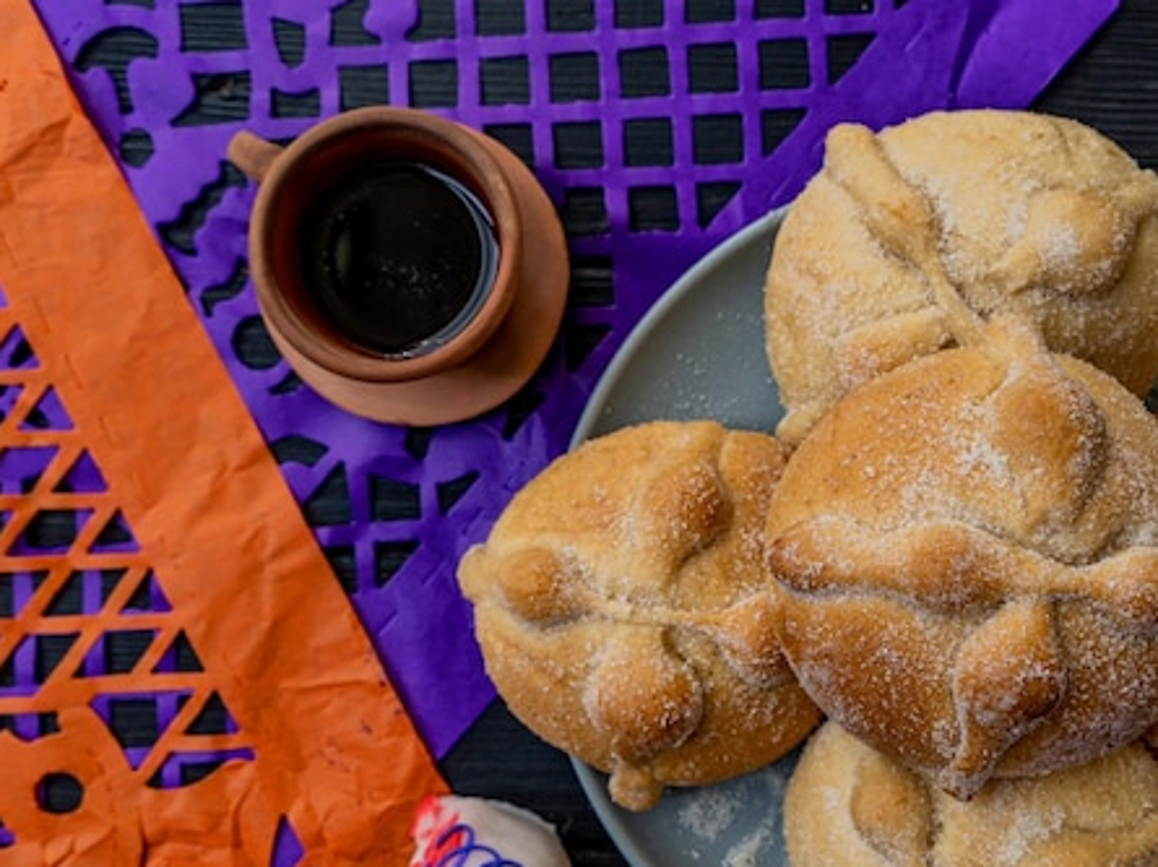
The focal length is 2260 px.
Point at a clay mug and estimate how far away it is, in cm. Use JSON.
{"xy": [404, 264], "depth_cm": 70.3}
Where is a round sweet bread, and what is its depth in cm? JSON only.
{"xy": [990, 561], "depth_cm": 57.2}
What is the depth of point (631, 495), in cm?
64.0
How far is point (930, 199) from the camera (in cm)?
62.9
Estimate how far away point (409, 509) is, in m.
0.74
